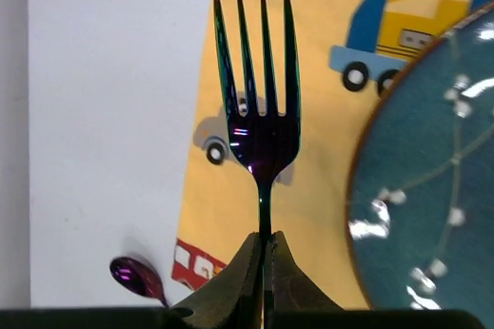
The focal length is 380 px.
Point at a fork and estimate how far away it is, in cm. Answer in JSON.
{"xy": [265, 141], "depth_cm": 13.7}
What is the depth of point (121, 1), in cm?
32.3
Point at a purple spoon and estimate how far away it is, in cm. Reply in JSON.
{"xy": [138, 278], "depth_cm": 34.1}
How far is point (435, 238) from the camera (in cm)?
21.0
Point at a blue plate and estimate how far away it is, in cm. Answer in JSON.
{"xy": [465, 203], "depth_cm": 20.2}
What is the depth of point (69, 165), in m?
0.40
